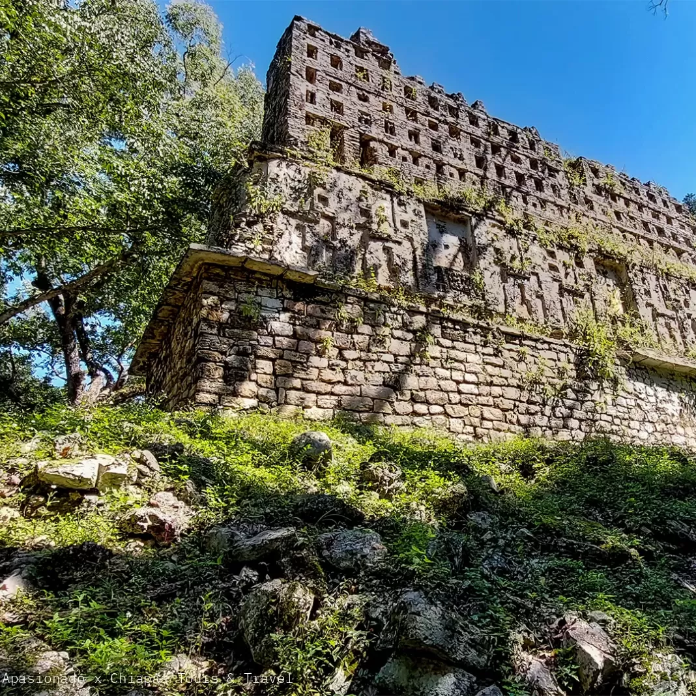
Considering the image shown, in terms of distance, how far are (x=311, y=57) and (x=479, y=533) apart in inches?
368

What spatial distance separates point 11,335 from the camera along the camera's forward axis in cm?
1614

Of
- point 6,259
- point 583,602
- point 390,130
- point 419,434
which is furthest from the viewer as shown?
point 6,259

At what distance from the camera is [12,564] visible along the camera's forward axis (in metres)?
2.73

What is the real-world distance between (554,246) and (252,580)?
10053mm

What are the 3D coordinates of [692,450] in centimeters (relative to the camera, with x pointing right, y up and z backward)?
(721, -215, -980)

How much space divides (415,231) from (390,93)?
11.9 ft

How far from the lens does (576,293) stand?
1025 cm

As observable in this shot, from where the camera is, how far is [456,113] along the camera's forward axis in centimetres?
1103

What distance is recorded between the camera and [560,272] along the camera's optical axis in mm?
10305

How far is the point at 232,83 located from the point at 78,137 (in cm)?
1187

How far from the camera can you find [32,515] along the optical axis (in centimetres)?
320

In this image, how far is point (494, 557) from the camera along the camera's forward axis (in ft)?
11.6

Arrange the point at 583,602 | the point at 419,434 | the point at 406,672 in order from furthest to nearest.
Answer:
1. the point at 419,434
2. the point at 583,602
3. the point at 406,672

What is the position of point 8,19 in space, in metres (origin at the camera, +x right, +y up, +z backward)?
(-6.00, 5.81, -8.28)

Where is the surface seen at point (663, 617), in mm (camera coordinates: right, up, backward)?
(1961, -1677, -2916)

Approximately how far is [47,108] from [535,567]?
1268 centimetres

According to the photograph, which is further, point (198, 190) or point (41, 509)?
point (198, 190)

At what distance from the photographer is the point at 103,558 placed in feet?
9.64

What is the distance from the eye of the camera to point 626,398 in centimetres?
941

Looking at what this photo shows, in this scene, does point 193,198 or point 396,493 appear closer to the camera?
point 396,493

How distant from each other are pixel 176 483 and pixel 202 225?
10.6 metres
